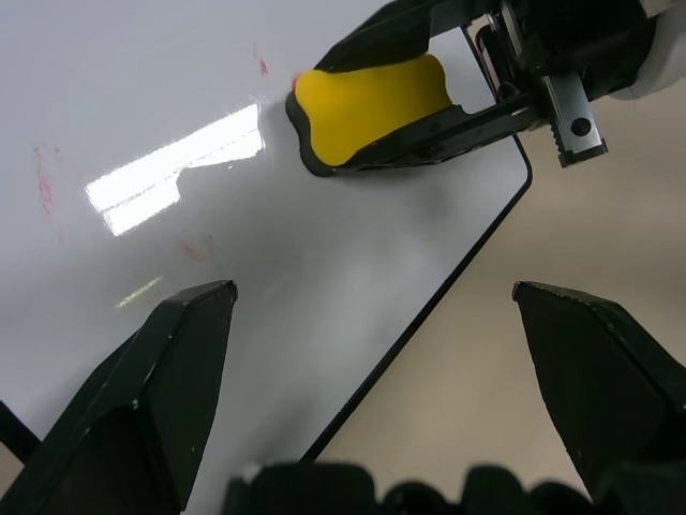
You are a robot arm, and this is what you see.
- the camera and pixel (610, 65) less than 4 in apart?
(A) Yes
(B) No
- B
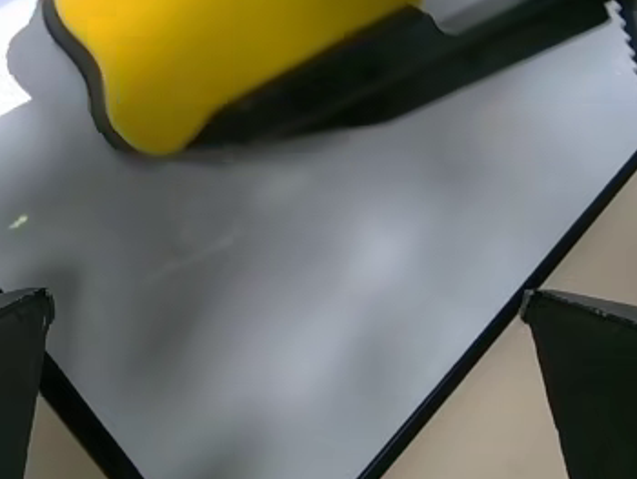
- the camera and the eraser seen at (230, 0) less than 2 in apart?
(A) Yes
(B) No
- B
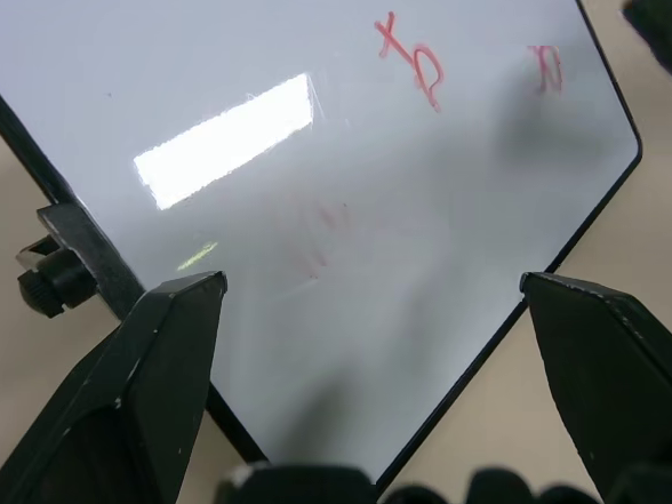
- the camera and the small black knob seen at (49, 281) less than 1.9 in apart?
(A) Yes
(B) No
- B
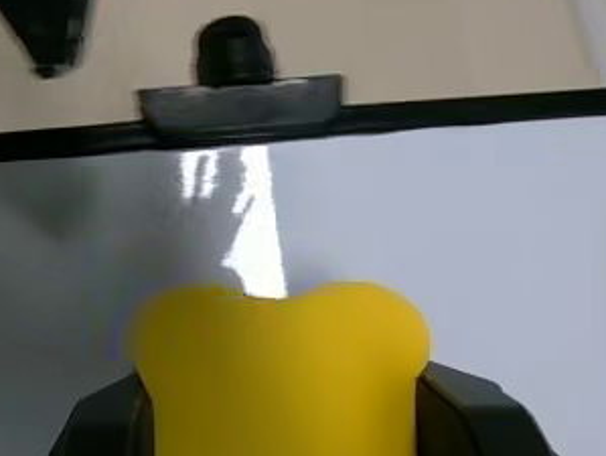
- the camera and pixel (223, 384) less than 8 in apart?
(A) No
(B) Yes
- B
